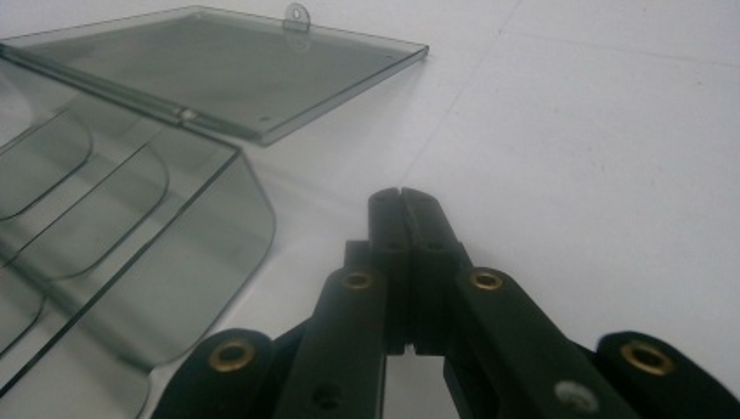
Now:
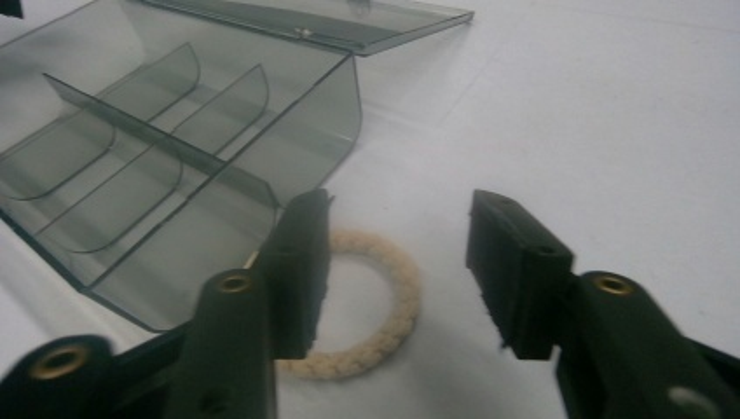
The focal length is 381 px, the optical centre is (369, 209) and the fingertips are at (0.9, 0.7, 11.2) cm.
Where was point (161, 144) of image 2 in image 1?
[16, 261]
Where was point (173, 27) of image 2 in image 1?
[51, 87]
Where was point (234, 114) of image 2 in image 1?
[129, 200]
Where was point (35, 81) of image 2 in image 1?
out of view
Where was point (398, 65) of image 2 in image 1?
[336, 123]
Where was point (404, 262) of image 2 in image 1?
out of view
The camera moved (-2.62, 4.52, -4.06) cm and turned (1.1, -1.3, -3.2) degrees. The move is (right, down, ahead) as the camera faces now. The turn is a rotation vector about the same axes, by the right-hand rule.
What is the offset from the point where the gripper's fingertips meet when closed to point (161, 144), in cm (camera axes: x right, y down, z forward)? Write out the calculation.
Match in image 1: (16, 261)
Lens distortion: small
Without the rotation = (16, 261) rotated by (-1.1, 1.3, 3.2) degrees = (28, 248)
Parallax in x = 28 - 161 = -133 px
Pixels from centre = 28 - 369 = -341 px
Depth = (focal length · move right - pixels from centre · move ahead) / parallax = (381 · (-2.62) - (-341) · (-4.06)) / (-133) = (-998.22 - 1384.46) / (-133) = -2382.68 / (-133) = 17.9 cm
Right of the camera = (x - centre x) · depth / focal length = (161 - 369) · 17.9 / 381 = -9.8 cm
Down from the camera = (y - centre y) · depth / focal length = (144 - 209) · 17.9 / 381 = -3.1 cm
Offset = (right, down, depth) - fingertips = (-9.8, -3.1, 17.9) - (0.9, 0.7, 11.2) = (-10.7, -3.8, 6.7) cm
Between the fingers? no
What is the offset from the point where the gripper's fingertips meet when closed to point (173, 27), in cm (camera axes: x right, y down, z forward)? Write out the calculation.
Match in image 1: (51, 87)
Lens distortion: small
Without the rotation = (51, 87) rotated by (-1.1, 1.3, 3.2) degrees = (74, 80)
Parallax in x = 74 - 173 = -99 px
Pixels from centre = 74 - 369 = -295 px
Depth = (focal length · move right - pixels from centre · move ahead) / parallax = (381 · (-2.62) - (-295) · (-4.06)) / (-99) = (-998.22 - 1197.7) / (-99) = -2195.92 / (-99) = 22.2 cm
Right of the camera = (x - centre x) · depth / focal length = (173 - 369) · 22.2 / 381 = -11.4 cm
Down from the camera = (y - centre y) · depth / focal length = (27 - 209) · 22.2 / 381 = -10.6 cm
Offset = (right, down, depth) - fingertips = (-11.4, -10.6, 22.2) - (0.9, 0.7, 11.2) = (-12.3, -11.3, 11.0) cm
Between the fingers? no
